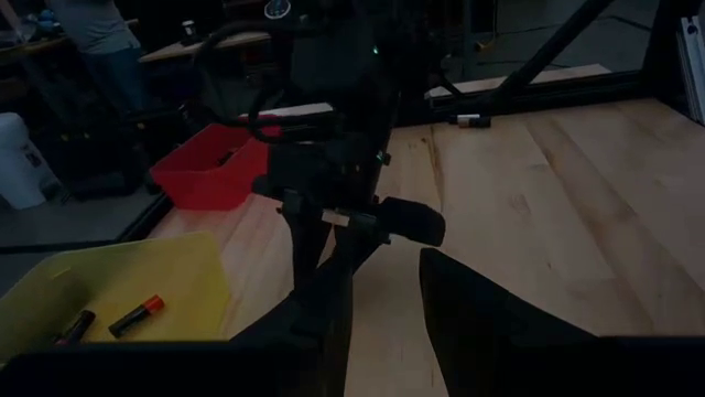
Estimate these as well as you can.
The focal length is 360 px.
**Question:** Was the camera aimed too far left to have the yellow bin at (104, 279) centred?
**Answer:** no

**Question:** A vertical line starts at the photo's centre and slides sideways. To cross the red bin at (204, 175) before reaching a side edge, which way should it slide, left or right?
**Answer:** left

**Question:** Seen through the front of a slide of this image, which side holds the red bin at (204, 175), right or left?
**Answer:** left

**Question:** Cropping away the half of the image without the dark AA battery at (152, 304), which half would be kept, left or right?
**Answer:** left

